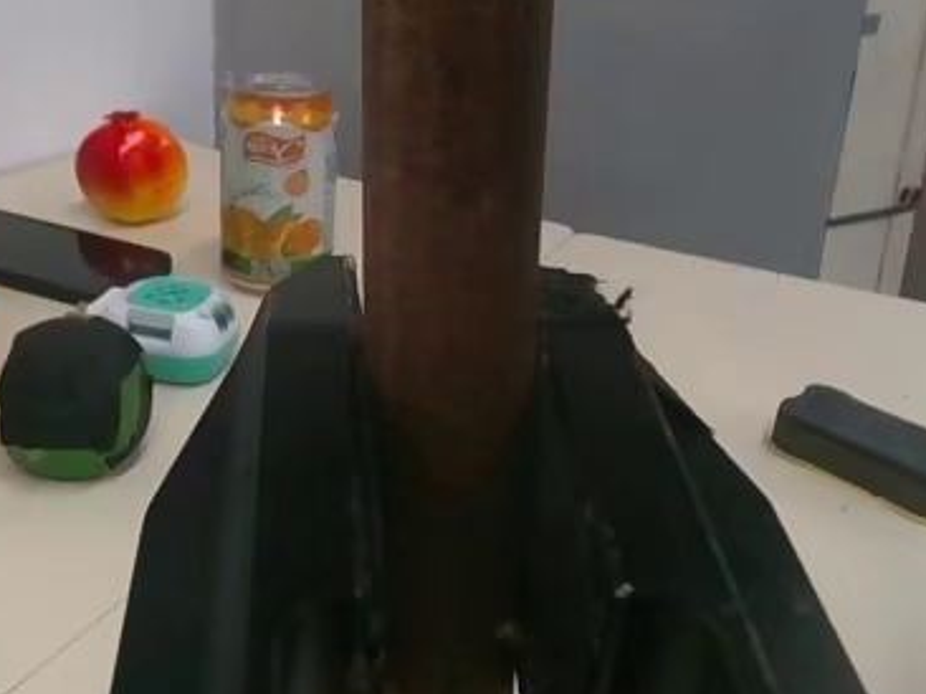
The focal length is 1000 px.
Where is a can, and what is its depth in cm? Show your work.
Pixel: (277, 176)
Edge pixels: (221, 182), (335, 182)
Size in pixels = 335 - 221 = 114 px
Actual size: about 6.3 cm
Depth = focal length * actual size / size in pixels = 1000 * 6.3 / 114 = 55.3 cm
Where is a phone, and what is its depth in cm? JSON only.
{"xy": [61, 259], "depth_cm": 56.9}
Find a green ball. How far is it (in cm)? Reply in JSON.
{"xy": [77, 398], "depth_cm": 36.3}
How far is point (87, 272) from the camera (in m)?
0.56
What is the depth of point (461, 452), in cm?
7.1
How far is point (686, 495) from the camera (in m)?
0.06
